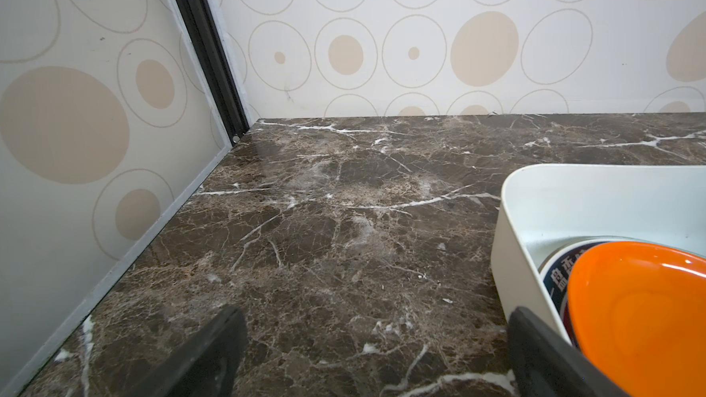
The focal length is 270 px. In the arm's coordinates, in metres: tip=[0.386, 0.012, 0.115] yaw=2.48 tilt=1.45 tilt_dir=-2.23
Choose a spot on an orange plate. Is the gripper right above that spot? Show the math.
Orange plate: at (667, 313)
Going straight down, the gripper lands: below the picture
Error right in the picture ≈ 0.173 m
Error up in the picture ≈ 0.036 m
Picture right, in the arm's axes = (cos(yaw), sin(yaw)) = (cos(2.48), sin(2.48)) = (-0.789, 0.614)
Picture up, in the arm's axes = (-sin(yaw), cos(yaw)) = (-0.614, -0.789)
Move = error right × picture right + error up × picture up = 0.173 × (-0.789, 0.614) + 0.036 × (-0.614, -0.789) = (-0.159, 0.078) m
Goal = tip + move = (0.386, 0.012) + (-0.159, 0.078) = (0.227, 0.090) m
Distance to move = √((-0.159)² + 0.078²) = 0.177 m
Lined up (within 0.02 m)? 0.177 ≥ 0.02, so no
